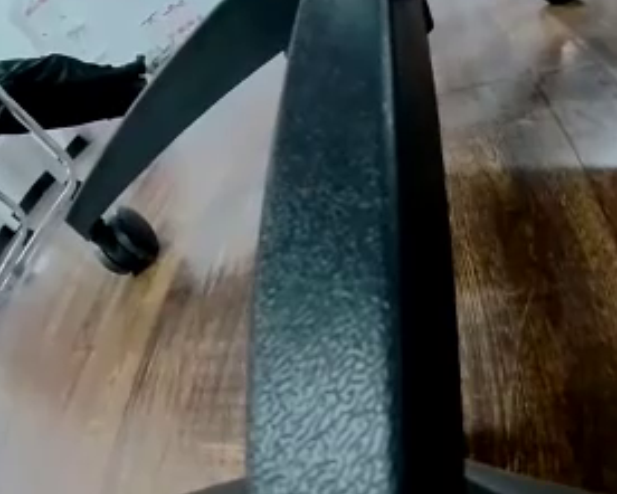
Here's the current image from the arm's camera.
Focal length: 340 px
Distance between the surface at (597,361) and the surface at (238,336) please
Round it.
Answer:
~8 in
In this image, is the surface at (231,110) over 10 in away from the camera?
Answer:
yes
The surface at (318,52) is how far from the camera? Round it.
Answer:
~4 in
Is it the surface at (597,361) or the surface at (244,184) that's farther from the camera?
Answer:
the surface at (244,184)
